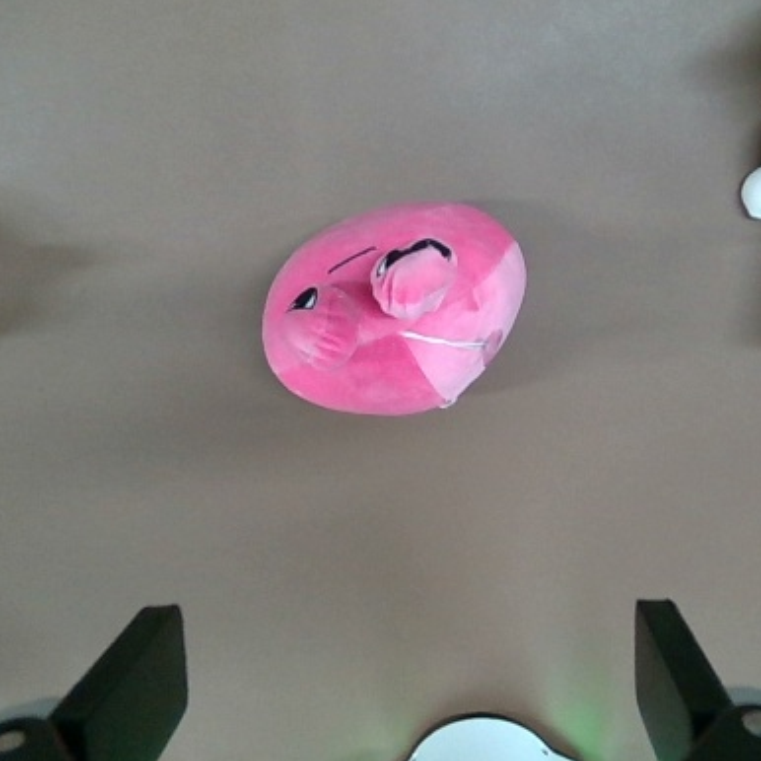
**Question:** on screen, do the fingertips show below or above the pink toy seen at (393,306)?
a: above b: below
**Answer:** b

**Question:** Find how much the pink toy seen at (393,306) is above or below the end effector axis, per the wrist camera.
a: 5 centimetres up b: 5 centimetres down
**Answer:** a

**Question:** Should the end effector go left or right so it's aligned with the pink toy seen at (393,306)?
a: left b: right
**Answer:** a

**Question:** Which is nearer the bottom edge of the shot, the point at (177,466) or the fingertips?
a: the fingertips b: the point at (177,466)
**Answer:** a

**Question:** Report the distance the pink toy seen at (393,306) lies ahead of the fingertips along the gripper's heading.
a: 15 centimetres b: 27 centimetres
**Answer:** b

